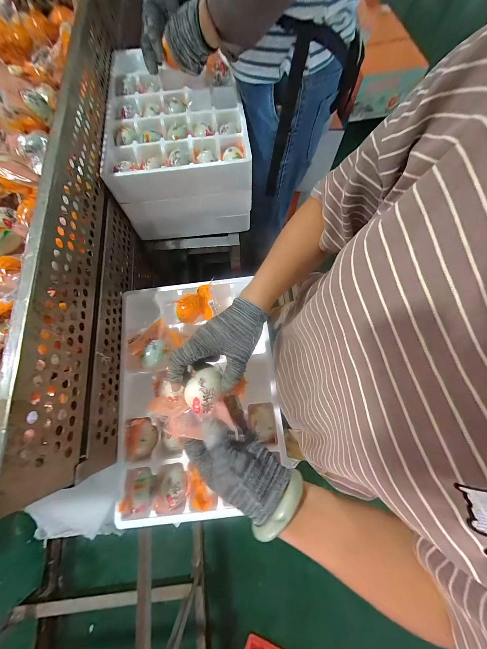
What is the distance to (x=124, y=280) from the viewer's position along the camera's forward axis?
0.52 meters

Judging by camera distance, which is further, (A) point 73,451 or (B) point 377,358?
(A) point 73,451

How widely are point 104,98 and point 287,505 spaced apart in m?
0.82

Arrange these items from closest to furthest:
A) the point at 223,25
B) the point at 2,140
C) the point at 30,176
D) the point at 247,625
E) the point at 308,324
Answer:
the point at 308,324 → the point at 30,176 → the point at 223,25 → the point at 2,140 → the point at 247,625

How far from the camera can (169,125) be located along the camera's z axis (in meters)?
0.51

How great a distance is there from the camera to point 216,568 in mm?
1121

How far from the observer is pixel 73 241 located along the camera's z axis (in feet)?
1.18

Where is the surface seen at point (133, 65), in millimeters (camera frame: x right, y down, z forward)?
(-287, -678, 606)

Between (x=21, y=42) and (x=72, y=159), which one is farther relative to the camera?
(x=21, y=42)

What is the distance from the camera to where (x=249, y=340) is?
28.3cm

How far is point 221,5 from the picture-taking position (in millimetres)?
353

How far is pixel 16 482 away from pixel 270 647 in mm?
1436

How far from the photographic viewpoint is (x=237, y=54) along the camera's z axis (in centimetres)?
41.6

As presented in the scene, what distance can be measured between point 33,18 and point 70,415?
88.6cm

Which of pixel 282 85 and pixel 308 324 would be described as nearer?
pixel 308 324

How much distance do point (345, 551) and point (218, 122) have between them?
0.76 m

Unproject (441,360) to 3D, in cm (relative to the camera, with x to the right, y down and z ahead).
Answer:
(13.0, 2.4, 15.2)

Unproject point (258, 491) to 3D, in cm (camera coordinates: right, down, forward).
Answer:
(1.5, 16.8, 23.3)

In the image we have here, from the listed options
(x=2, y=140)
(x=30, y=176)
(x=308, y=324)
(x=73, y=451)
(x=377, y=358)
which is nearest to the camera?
(x=377, y=358)

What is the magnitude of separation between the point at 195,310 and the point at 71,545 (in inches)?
58.44

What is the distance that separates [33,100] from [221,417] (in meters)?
0.67

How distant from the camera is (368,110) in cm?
174.1

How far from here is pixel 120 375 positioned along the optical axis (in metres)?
0.45
